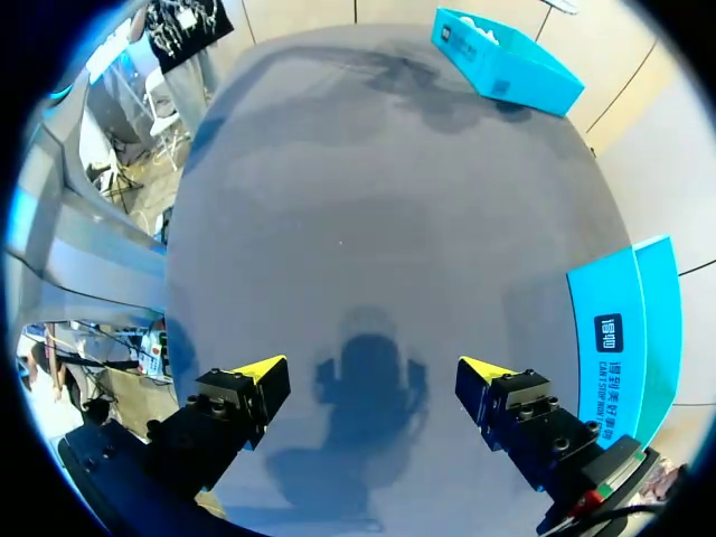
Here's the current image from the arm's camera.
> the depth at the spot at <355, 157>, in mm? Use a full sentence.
The distance between the lens and the spot at <355, 157> is 319 mm.
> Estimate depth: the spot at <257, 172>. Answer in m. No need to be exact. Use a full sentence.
The distance from the camera to the spot at <257, 172> is 0.31 m.
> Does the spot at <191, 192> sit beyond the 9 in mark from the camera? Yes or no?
yes
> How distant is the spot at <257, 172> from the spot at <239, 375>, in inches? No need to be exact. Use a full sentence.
As the crow flies, the spot at <239, 375> to the spot at <257, 172> is 13 in.
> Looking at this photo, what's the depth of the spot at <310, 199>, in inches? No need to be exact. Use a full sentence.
The z-distance from the camera to the spot at <310, 199> is 12 in.
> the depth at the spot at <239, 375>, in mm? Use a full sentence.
From where the picture was taken, the spot at <239, 375> is about 72 mm away.
